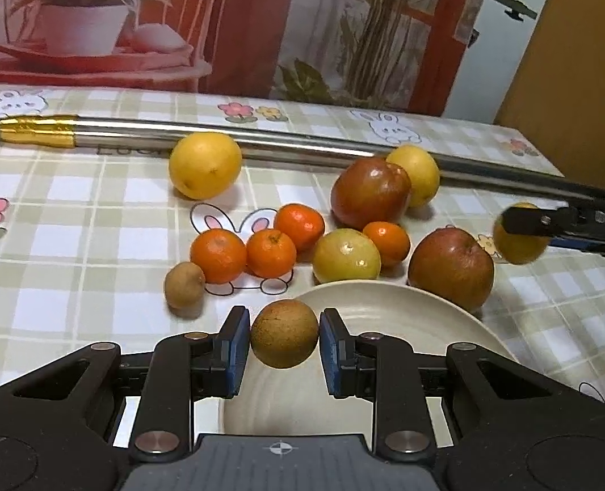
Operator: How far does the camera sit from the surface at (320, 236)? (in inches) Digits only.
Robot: 12.0
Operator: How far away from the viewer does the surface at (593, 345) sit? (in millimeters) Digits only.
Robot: 313
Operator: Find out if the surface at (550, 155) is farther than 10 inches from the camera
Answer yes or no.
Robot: yes
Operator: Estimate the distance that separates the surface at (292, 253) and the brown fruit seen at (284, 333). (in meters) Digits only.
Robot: 0.149
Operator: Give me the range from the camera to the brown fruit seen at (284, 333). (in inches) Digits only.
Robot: 5.4
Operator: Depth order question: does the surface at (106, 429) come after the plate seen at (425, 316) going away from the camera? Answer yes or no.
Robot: no
